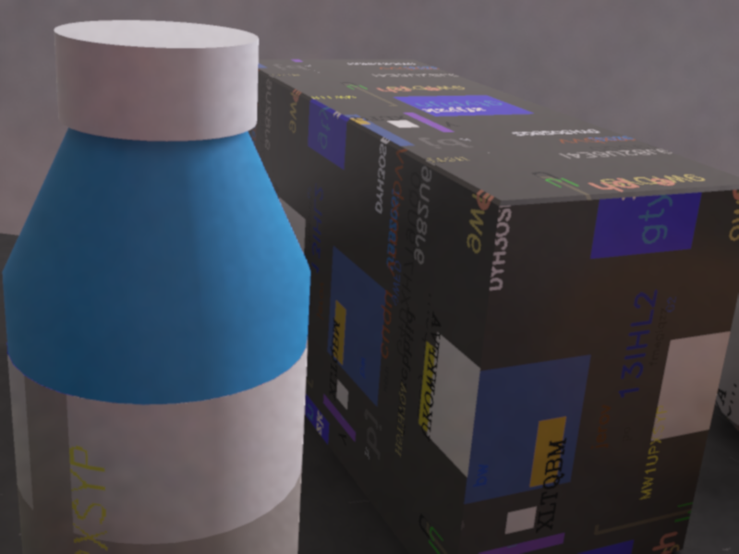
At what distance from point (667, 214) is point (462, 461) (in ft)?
0.216

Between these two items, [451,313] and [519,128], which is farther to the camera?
[519,128]

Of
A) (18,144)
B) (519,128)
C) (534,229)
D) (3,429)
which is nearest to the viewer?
(534,229)

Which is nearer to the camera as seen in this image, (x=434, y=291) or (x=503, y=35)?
(x=434, y=291)

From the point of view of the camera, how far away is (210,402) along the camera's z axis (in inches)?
5.65

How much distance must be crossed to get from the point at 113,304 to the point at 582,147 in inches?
5.10

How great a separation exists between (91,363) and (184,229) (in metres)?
0.023

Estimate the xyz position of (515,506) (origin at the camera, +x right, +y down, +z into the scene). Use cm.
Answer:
(3.2, 5.0, 20.8)

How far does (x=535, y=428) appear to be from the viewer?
20.3cm

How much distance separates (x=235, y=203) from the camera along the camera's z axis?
144 mm

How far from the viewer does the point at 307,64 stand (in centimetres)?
31.7

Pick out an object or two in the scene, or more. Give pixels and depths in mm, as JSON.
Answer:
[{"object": "box", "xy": [501, 307], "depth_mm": 187}]

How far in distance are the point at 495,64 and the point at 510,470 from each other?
0.358m

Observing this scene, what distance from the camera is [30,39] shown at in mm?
560

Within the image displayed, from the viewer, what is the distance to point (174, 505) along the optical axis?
0.484ft

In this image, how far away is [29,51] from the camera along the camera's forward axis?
0.563 m

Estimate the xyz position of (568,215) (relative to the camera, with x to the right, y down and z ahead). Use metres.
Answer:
(0.038, -0.012, 0.186)

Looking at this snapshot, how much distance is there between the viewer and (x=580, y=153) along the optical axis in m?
0.220
